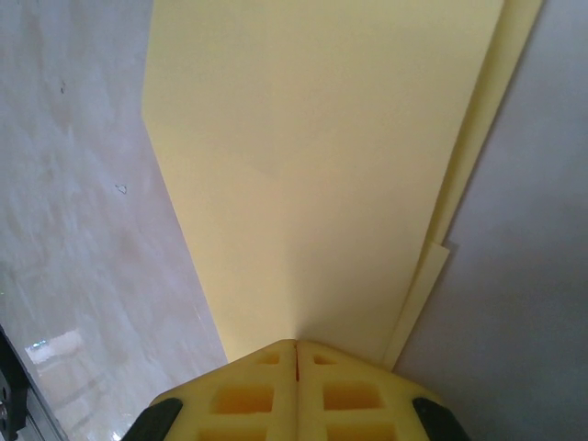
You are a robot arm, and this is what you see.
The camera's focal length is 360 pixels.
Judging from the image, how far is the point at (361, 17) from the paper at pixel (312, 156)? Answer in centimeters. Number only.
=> 2.9
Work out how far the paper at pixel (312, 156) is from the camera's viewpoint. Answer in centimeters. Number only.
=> 8.2
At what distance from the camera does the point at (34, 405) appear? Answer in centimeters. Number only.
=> 24.6
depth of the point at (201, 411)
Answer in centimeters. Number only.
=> 6.1
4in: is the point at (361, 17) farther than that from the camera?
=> No.
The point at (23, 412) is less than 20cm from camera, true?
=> No.
